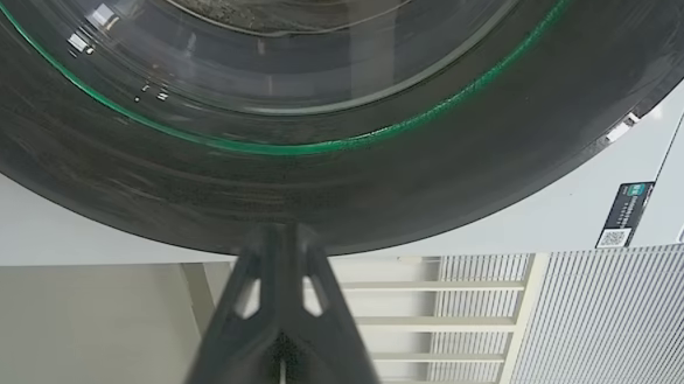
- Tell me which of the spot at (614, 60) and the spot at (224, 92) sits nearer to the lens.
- The spot at (614, 60).
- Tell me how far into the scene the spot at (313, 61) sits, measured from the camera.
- 0.380 m.
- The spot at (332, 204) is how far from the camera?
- 0.379 m.
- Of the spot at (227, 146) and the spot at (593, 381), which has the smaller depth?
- The spot at (227, 146).
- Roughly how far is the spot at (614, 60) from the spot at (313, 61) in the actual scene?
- 0.177 m.
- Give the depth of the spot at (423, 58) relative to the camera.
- 0.369 m.
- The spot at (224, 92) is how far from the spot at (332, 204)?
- 0.104 m.
